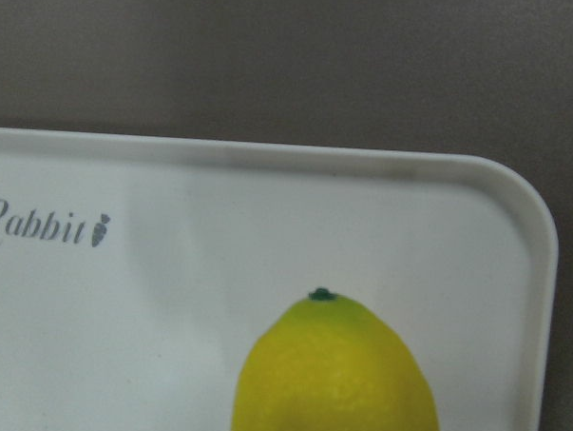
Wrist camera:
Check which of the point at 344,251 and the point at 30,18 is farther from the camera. The point at 30,18 is further away.
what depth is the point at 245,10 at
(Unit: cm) It's roughly 19.7 cm from the lens.
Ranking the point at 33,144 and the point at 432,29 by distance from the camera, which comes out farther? It would be the point at 33,144.
